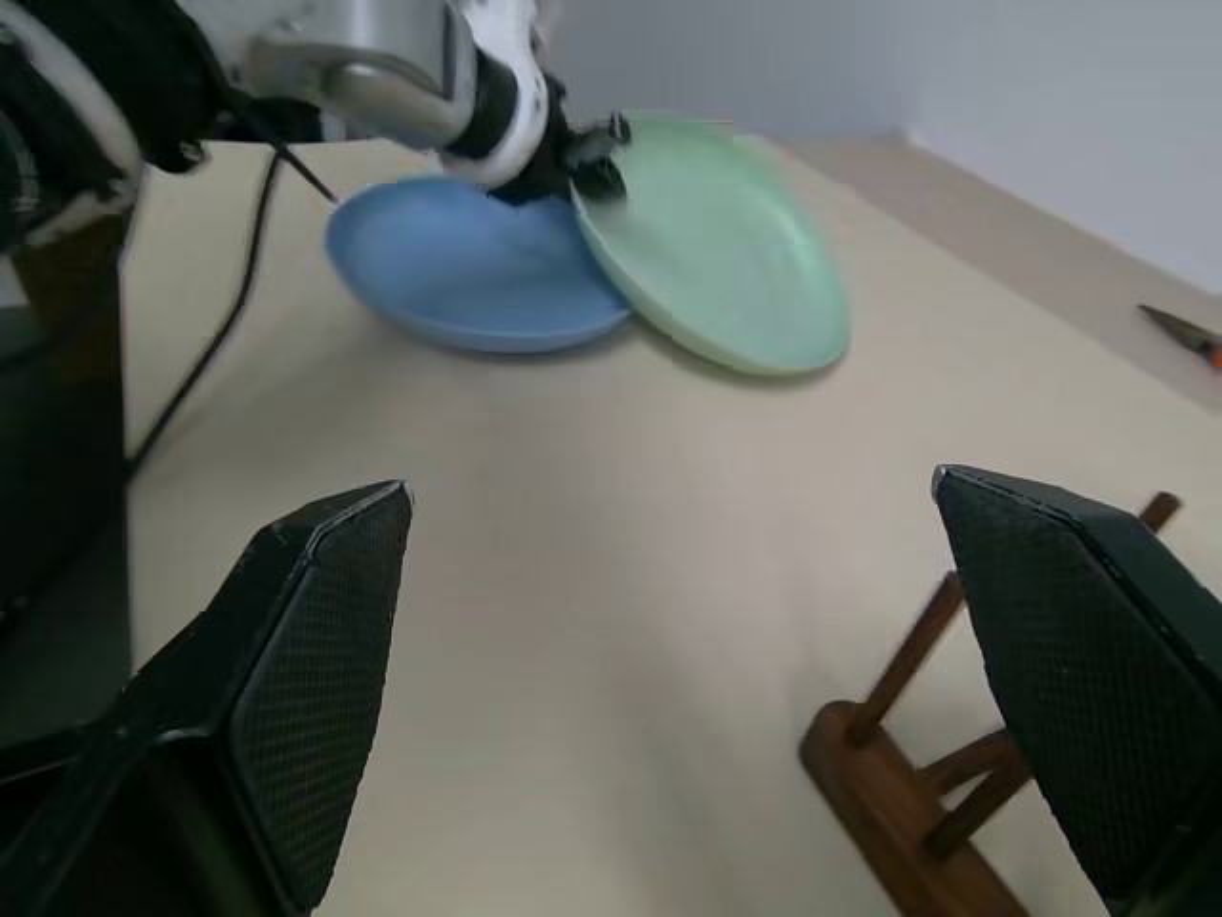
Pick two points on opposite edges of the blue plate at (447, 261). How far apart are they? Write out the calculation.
Real size ~ 16.7 cm
Endpoints: (327, 240), (622, 294)
Size in pixels = sqrt((622 - 327)**2 + (294 - 240)**2) = 300 px
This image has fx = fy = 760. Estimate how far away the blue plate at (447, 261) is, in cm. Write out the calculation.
Distance from the camera = focal length * real size / size in pixels = 760 * 16.7 / 300 = 42.3 cm
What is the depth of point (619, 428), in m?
0.362
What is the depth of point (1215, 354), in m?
0.508
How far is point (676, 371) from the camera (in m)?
0.405
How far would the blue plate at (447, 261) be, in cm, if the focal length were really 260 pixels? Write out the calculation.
Distance from the camera = focal length * real size / size in pixels = 260 * 16.7 / 300 = 14.5 cm
